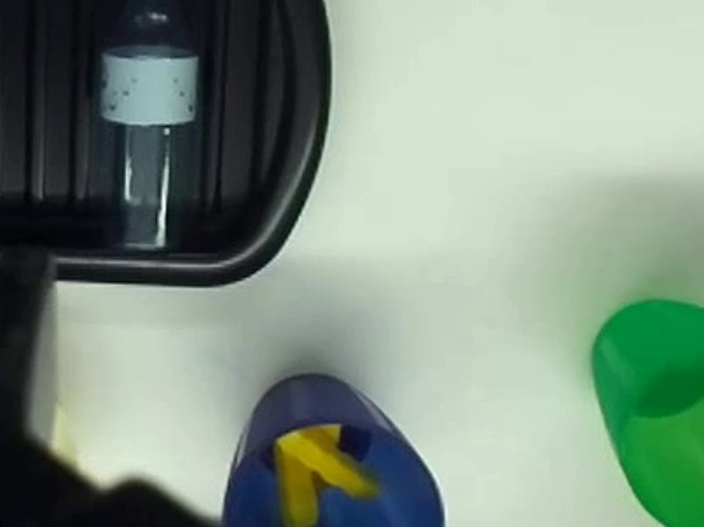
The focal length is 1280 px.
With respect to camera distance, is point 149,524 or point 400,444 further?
point 400,444

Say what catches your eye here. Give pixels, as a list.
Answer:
- white bowl (67, 438)

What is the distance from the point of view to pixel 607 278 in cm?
54.7

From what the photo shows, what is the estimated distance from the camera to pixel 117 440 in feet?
1.78

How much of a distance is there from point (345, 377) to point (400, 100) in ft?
0.39

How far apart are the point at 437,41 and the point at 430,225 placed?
0.248ft

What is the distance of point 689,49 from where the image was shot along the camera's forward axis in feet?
1.70

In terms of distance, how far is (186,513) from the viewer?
9.7 centimetres

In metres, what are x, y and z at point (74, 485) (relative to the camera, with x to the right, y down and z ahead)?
(-0.021, 0.017, 0.099)

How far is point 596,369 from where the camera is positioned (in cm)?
53.7

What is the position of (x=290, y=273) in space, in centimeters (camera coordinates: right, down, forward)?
(-2.6, 0.4, 53.0)

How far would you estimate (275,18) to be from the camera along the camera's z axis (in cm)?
48.7

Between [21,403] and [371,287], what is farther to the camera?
[371,287]

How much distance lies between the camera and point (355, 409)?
510 millimetres

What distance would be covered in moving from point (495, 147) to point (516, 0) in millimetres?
59

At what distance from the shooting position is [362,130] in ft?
1.69

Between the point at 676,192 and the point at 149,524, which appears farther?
the point at 676,192
